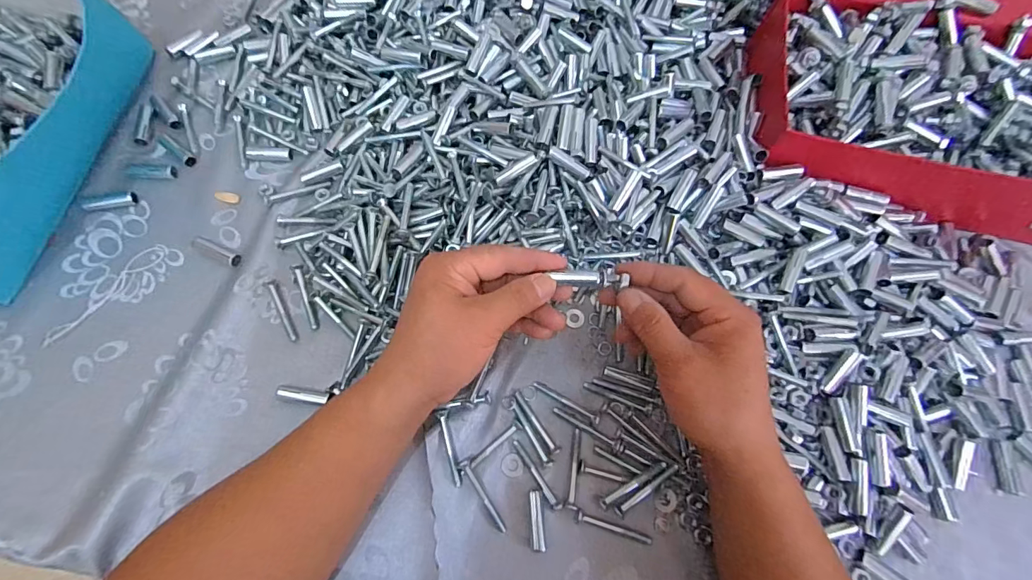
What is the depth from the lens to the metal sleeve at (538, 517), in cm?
32.2
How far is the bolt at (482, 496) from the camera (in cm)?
32.5
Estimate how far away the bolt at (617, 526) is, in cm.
32.2
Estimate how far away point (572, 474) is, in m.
0.332
